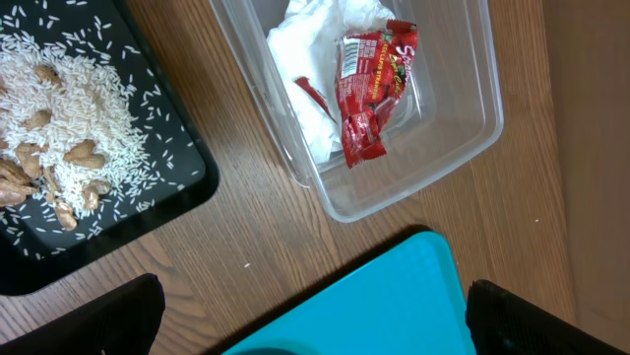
breadth of the small red snack wrapper located at (377,53)	6 cm
depth to the small red snack wrapper located at (377,53)	27 cm
the small red snack wrapper located at (377,53) length	11 cm
